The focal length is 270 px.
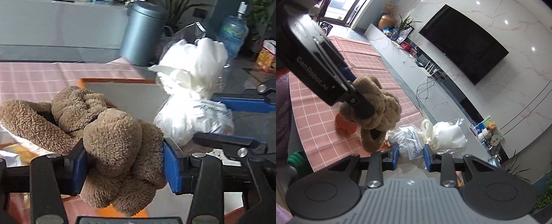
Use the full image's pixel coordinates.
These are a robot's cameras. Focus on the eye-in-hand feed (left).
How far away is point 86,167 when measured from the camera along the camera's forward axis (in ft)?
0.417

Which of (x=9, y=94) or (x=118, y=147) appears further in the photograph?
(x=9, y=94)

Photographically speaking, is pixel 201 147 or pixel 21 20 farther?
pixel 21 20

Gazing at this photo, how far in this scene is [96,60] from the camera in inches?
66.89

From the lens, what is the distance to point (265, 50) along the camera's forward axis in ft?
8.299

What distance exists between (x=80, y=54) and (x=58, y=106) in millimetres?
1584

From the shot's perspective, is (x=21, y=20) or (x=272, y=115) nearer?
(x=21, y=20)

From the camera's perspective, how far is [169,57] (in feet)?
0.792

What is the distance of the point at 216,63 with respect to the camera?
0.228 meters

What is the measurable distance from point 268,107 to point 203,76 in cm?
6.4

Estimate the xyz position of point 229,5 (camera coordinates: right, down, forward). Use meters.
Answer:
(0.938, -1.055, 2.411)

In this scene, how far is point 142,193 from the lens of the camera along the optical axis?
0.139 meters

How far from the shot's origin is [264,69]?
2.562m

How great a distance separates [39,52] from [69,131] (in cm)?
154.2

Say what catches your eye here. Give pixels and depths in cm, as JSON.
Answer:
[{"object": "grey bin", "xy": [143, 33], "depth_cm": 164.4}, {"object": "brown plush toy", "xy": [113, 139], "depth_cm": 12.8}, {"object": "orange-rimmed tray", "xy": [113, 80], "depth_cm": 46.0}]

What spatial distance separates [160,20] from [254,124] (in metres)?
0.900

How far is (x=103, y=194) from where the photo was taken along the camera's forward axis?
13.3 cm

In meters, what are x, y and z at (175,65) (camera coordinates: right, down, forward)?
(0.034, -0.042, 0.234)
